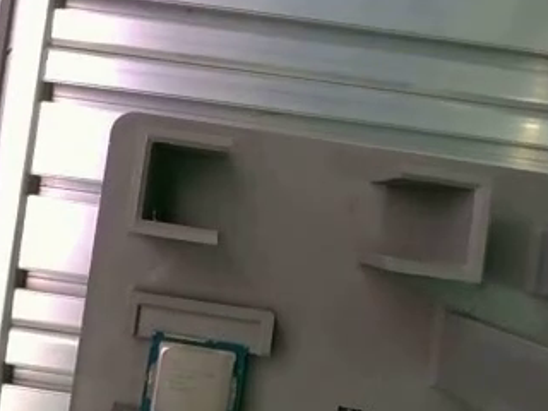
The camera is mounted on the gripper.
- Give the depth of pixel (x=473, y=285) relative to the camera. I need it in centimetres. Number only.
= 29.3
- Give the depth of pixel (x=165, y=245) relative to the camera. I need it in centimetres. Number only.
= 27.6
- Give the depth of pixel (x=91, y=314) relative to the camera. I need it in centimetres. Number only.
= 27.2
